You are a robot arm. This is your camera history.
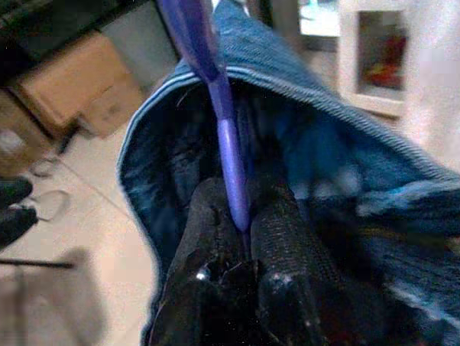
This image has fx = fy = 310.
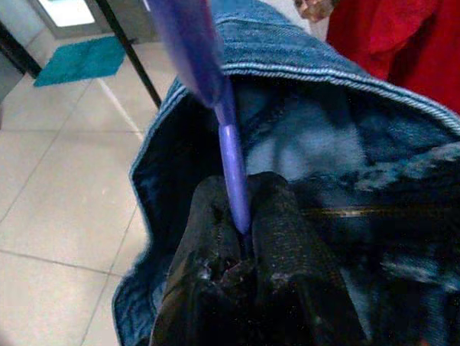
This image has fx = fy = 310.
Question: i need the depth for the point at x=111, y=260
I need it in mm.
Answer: Around 871 mm

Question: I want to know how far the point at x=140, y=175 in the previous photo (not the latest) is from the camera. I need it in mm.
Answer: Around 129 mm

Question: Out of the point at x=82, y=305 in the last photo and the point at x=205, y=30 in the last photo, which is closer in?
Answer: The point at x=205, y=30 in the last photo

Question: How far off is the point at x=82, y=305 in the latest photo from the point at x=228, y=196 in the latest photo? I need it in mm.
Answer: Around 914 mm

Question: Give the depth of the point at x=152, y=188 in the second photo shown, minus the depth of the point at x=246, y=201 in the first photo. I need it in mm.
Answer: 50 mm

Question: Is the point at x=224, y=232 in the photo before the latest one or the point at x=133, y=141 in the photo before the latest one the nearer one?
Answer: The point at x=224, y=232 in the photo before the latest one

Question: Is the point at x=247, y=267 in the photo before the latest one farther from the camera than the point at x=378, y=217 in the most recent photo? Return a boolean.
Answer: False

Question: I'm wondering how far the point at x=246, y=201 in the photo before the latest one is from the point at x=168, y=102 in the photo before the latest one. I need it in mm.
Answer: Around 56 mm

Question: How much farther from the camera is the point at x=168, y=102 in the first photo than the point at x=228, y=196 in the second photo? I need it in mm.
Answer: 37 mm

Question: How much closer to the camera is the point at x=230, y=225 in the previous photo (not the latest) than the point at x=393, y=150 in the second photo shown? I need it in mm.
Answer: 47 mm

